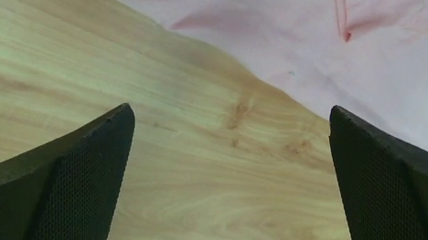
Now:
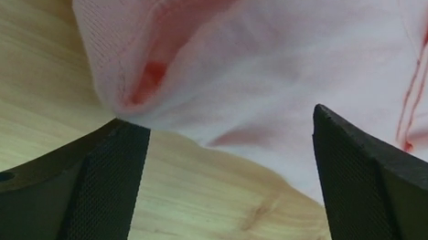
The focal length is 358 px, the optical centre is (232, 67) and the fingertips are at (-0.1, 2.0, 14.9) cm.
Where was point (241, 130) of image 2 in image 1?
[197, 16]
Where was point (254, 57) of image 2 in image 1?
out of view
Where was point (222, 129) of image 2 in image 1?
[179, 12]
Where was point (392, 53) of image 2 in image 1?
out of view
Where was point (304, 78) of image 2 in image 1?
out of view
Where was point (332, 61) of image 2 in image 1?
out of view
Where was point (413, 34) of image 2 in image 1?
out of view
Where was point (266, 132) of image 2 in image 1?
[220, 19]
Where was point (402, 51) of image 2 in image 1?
out of view
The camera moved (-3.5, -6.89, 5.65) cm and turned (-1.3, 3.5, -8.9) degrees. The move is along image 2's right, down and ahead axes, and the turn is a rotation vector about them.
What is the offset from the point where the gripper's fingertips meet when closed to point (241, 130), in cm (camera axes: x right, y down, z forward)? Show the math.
In image 1: (197, 16)
Lens distortion: small
With the camera's turn undone = (197, 16) rotated by (1.3, -3.5, 8.9) degrees = (184, 1)
Shift in y = 1 - 130 = -129 px
Pixels from centre = 1 - 67 = -66 px
Depth = (focal length * move down - pixels from centre * move ahead) / shift = (358 * (-6.89) - (-66) * 5.65) / (-129) = (-2466.62 - (-372.9)) / (-129) = -2093.72 / (-129) = 16.2 cm
Right of the camera = (x - centre x) * depth / focal length = (241 - 232) * 16.2 / 358 = 0.4 cm
Down from the camera = (y - centre y) * depth / focal length = (130 - 67) * 16.2 / 358 = 2.9 cm
From the fingertips = (right, down, depth) - fingertips = (0.4, 2.9, 16.2) - (-0.1, 2.0, 14.9) = (0.5, 0.9, 1.3) cm
Between the fingers? maybe
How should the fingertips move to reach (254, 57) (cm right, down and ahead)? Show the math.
In image 1: out of view, so can't triangulate
Depth by eye: about 13.7 cm
Right of the camera = (x - centre x) * depth / focal length = (254 - 232) * 13.7 / 358 = 0.8 cm
Down from the camera = (y - centre y) * depth / focal length = (57 - 67) * 13.7 / 358 = -0.4 cm
From the fingertips = (right, down, depth) - fingertips = (0.8, -0.4, 13.7) - (-0.1, 2.0, 14.9) = (0.9, -2.4, -1.2) cm
Between the fingers? no
